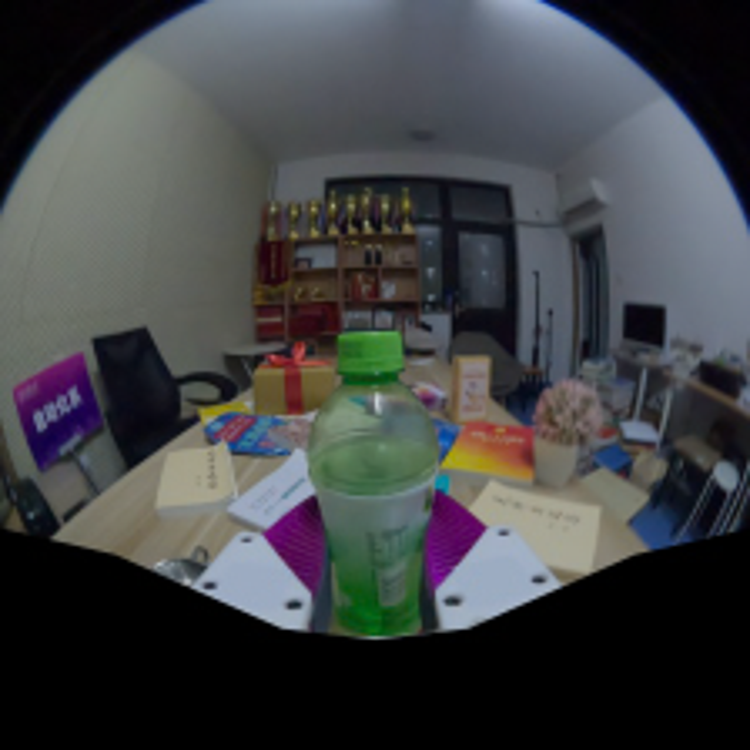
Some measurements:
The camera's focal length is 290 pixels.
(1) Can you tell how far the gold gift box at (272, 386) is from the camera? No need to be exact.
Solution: 67cm.
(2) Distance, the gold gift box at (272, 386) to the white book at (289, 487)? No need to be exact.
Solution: 34cm.
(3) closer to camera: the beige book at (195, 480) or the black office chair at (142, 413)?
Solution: The beige book.
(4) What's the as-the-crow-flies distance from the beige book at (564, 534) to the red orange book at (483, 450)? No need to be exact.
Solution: 24cm.
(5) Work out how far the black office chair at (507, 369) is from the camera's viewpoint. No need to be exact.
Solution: 246cm.
